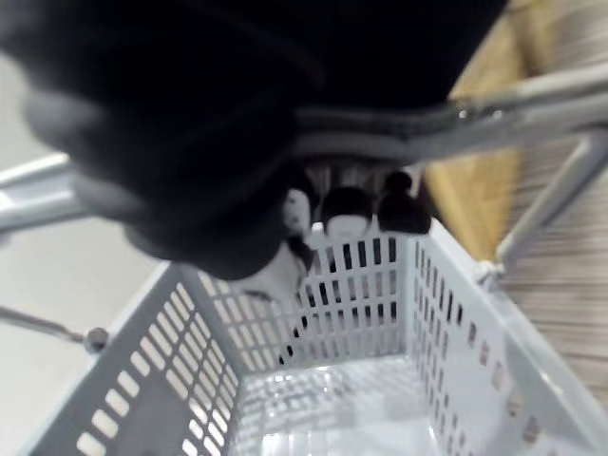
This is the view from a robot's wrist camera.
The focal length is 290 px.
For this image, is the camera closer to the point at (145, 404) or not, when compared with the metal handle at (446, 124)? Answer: no
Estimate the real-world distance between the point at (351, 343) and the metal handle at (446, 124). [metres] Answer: 0.317
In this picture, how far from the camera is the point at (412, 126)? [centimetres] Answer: 6.2
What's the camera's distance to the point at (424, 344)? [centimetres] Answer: 27.4
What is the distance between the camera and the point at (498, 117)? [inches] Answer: 2.3
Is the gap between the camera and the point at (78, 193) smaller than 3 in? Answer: yes
